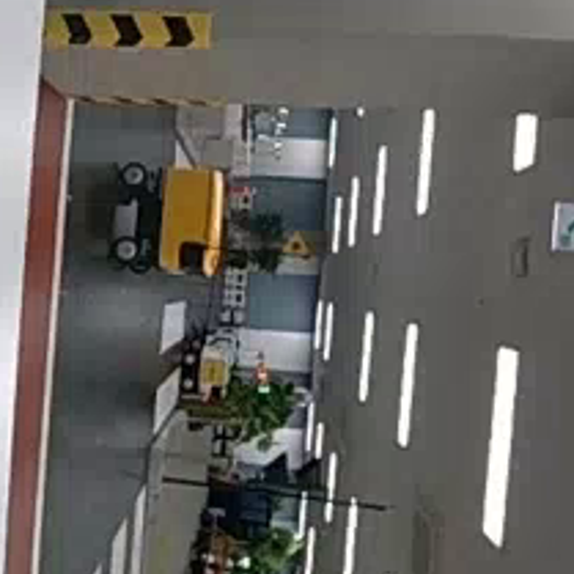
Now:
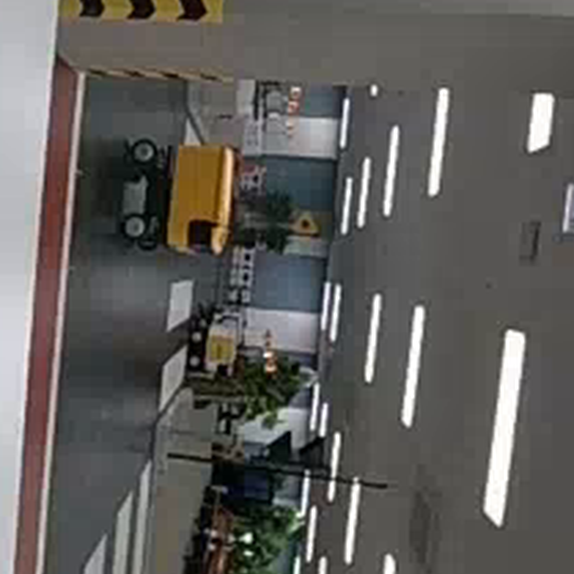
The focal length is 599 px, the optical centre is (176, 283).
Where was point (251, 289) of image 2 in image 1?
[244, 310]
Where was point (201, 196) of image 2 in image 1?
[192, 218]
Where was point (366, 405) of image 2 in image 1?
[362, 424]
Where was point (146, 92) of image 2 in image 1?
[135, 118]
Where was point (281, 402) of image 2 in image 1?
[276, 423]
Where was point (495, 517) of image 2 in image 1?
[494, 537]
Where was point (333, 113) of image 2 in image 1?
[321, 135]
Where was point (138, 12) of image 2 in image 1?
[125, 39]
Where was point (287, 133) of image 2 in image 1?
[275, 154]
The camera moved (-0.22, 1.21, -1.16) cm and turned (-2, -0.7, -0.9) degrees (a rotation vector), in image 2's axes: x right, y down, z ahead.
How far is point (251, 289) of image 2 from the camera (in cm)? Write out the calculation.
Match in image 1: (244, 310)
Lens distortion: small
Corrected for the turn = (244, 310) rotated by (2, 0.7, 0.9) degrees = (251, 290)
Disparity in y = 290 − 289 = 1 px, too small to triangulate
Depth by eye ≈ 1437.2 cm
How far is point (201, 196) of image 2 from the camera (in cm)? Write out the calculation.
Match in image 1: (192, 218)
Lens distortion: small
Corrected for the turn = (192, 218) rotated by (2, 0.7, 0.9) degrees = (201, 197)
Disparity in y = 197 − 196 = 1 px, too small to triangulate
Depth by eye ≈ 419.3 cm
